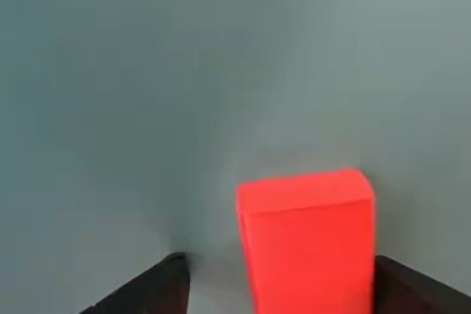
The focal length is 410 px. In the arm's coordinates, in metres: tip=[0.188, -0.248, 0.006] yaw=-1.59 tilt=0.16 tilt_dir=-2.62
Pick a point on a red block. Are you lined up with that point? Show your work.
Red block: at (305, 279)
Spot straight below the gripper: (279, 271)
Gap right in the image ≈ 0.003 m
Gap up in the image ≈ 0.009 m
Image right, in the arm's axes = (cos(yaw), sin(yaw)) = (cos(-1.59), sin(-1.59)) = (-0.019, -1.000)
Image up, in the arm's axes = (-sin(yaw), cos(yaw)) = (1.000, -0.019)
Move = gap right × image right + gap up × image up = 0.003 × (-0.019, -1.000) + 0.009 × (1.000, -0.019) = (0.009, -0.003) m
New position = tip + move = (0.188, -0.248) + (0.009, -0.003) = (0.197, -0.251) m
Distance to move = √(0.009² + (-0.003)²) = 0.009 m
Lined up (within 0.02 m)? 0.009 < 0.02, so yes
